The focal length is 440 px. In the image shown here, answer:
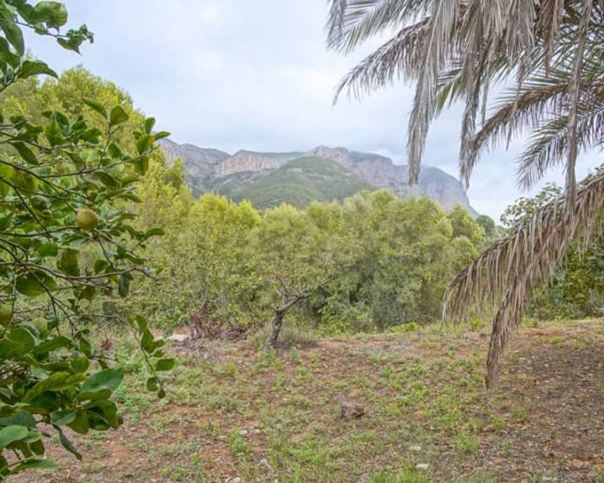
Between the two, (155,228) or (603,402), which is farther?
(603,402)

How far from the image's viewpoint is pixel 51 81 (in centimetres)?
1158

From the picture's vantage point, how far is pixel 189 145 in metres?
62.7

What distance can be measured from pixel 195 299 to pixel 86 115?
4.63 metres

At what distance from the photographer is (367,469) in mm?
3016

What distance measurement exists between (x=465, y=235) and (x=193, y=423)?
18.2m

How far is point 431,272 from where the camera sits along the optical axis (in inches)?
581

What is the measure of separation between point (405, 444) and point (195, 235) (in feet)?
18.7

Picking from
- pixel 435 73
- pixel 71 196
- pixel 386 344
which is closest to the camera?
pixel 71 196

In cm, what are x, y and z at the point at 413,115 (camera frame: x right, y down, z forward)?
(73, -82, 286)

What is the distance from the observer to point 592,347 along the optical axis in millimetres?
5789

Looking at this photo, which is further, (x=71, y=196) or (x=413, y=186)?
(x=413, y=186)

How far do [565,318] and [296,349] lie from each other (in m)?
6.79

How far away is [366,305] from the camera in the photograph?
14.6 m

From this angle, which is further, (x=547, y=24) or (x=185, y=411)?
(x=185, y=411)

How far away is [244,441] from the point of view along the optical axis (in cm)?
357

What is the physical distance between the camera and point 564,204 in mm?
2980

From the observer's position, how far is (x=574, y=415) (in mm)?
3677

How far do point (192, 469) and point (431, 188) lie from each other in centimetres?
5856

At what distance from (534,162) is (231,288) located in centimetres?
531

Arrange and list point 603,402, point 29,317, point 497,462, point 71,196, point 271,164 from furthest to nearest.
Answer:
point 271,164 → point 603,402 → point 497,462 → point 29,317 → point 71,196

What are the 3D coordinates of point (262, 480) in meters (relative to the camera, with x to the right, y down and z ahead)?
(-0.26, 1.64, 2.97)

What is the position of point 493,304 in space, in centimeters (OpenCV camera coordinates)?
(153, 51, 337)
